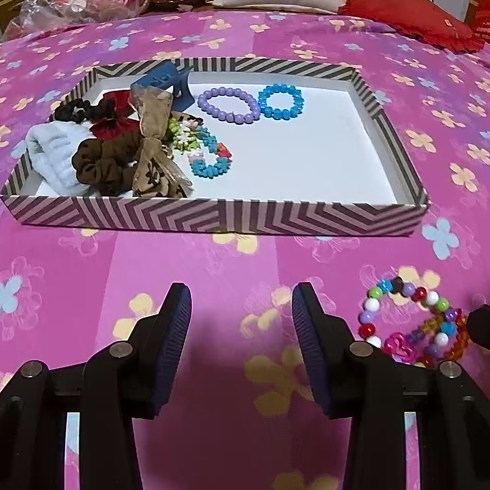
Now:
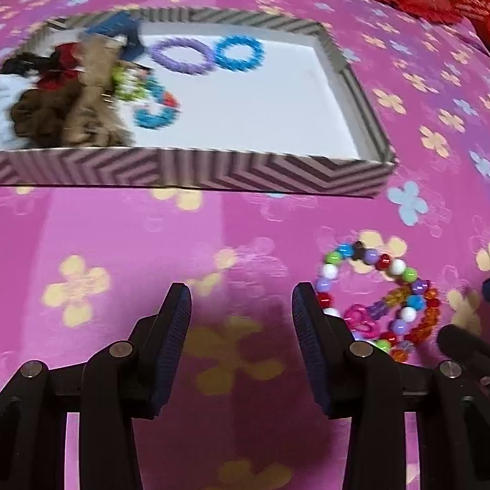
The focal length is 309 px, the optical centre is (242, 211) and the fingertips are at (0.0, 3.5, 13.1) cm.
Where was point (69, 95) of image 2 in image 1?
[128, 145]
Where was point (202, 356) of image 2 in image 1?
[260, 382]
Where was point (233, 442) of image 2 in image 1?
[289, 457]
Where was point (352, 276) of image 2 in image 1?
[392, 308]
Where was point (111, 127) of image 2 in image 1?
[171, 176]
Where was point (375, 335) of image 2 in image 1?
[412, 359]
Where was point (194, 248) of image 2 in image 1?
[253, 287]
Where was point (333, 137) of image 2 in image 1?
[373, 183]
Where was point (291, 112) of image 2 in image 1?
[333, 159]
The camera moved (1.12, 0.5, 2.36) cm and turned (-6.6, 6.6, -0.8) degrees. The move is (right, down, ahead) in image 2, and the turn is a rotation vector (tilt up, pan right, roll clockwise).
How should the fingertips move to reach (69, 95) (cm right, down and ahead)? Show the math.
Match in image 1: (128, 145)
Lens distortion: too large to triangulate
Depth ≈ 19.7 cm
Right of the camera ≈ -13.3 cm
Down from the camera ≈ -8.9 cm
From the fingertips = (right, down, depth) − fingertips = (-13.3, -8.9, 19.7) − (0.0, 3.5, 13.1) = (-13.3, -12.4, 6.6) cm
Between the fingers? no
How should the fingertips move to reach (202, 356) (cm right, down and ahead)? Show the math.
Match in image 1: (260, 382)
Lens distortion: too large to triangulate
Depth ≈ 14.1 cm
Right of the camera ≈ -2.0 cm
Down from the camera ≈ 7.2 cm
From the fingertips = (right, down, depth) − fingertips = (-2.0, 7.2, 14.1) − (0.0, 3.5, 13.1) = (-2.0, 3.7, 1.0) cm
Between the fingers? no
